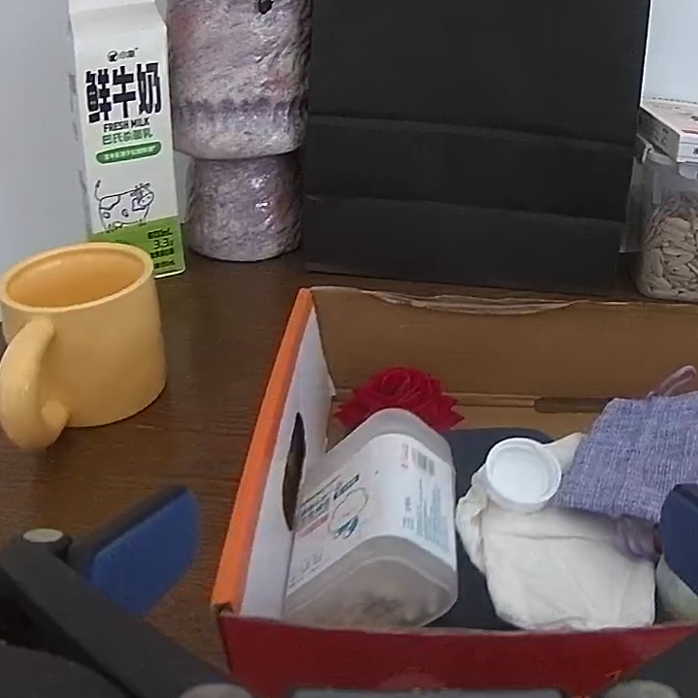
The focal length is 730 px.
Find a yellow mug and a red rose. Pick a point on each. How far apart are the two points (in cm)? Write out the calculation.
Yellow mug: at (82, 310), depth ≈ 34.4 cm
Red rose: at (394, 389), depth ≈ 37.2 cm
Offset in the image plane ≈ 16.6 cm
Depth offset = 37.2 - 34.4 = 2.8 cm
Distance = sqrt(offset in the image plane^2 + depth offset^2) = sqrt(16.6^2 + 2.8^2) = 16.8 cm
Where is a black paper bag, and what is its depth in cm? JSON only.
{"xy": [481, 20], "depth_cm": 50.2}
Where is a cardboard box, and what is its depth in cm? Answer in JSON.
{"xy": [518, 362], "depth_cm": 40.9}
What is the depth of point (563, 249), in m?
0.57
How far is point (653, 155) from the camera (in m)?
0.53
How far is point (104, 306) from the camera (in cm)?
35.2
